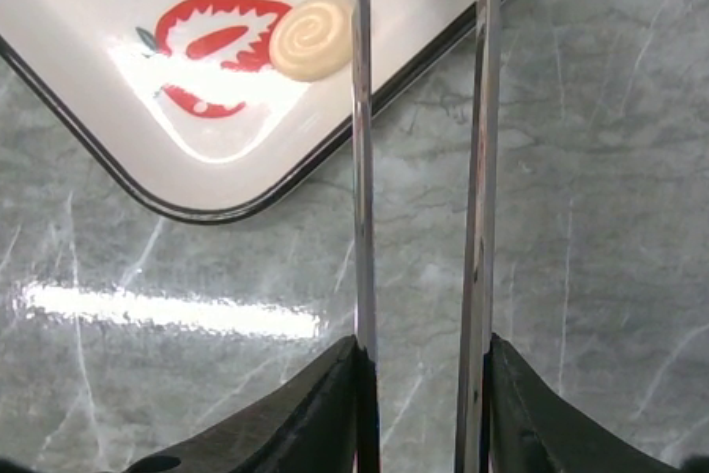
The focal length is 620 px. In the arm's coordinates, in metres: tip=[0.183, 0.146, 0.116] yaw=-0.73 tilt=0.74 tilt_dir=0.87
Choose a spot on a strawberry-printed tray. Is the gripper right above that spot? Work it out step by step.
Strawberry-printed tray: at (141, 16)
Going straight down, the gripper lands at: (442, 285)
Gap right in the image ~ -0.117 m
Gap up in the image ~ 0.107 m
Image right, in the arm's axes = (cos(yaw), sin(yaw)) = (cos(-0.73), sin(-0.73)) = (0.745, -0.667)
Image up, in the arm's axes = (-sin(yaw), cos(yaw)) = (0.667, 0.745)
Move = gap right * image right + gap up * image up = -0.117 * (0.745, -0.667) + 0.107 * (0.667, 0.745) = (-0.016, 0.158) m
New position = tip + move = (0.183, 0.146) + (-0.016, 0.158) = (0.167, 0.304) m
Length of the move = sqrt((-0.016)**2 + 0.158**2) = 0.159 m
Lined up (within 0.02 m)? 0.159 >= 0.02, so no
